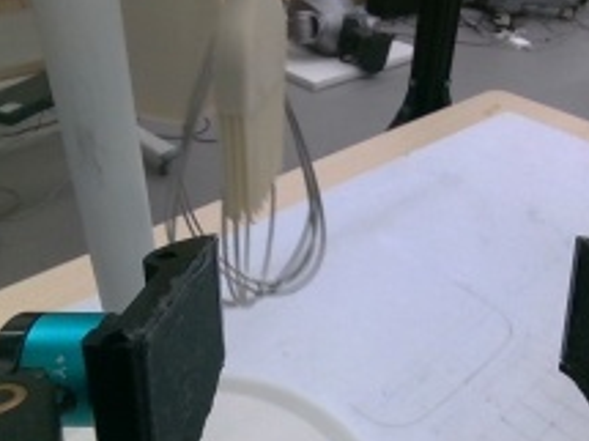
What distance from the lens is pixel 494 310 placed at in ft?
1.404

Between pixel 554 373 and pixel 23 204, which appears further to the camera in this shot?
pixel 23 204

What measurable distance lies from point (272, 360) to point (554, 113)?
57.2 cm

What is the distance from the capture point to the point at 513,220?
0.530 m

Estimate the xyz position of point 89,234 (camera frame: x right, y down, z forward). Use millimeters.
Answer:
(-57, 4, 171)

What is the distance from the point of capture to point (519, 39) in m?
3.055

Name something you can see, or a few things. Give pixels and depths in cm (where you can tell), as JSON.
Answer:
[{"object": "whisk wires", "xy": [272, 242]}, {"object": "pole", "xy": [99, 127], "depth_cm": 15.1}]

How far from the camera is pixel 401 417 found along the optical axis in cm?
35.0

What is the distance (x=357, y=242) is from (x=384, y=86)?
2101 millimetres

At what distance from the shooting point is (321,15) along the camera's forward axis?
2.580 metres

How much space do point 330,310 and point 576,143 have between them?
410mm

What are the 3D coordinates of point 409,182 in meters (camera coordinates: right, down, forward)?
(0.114, -0.038, 0.583)

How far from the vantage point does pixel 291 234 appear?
50.7 cm

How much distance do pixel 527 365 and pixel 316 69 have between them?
2261 millimetres

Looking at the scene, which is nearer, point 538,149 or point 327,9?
point 538,149

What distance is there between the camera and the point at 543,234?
51.2cm

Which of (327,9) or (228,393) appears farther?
(327,9)

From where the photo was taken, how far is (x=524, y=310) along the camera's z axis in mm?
428
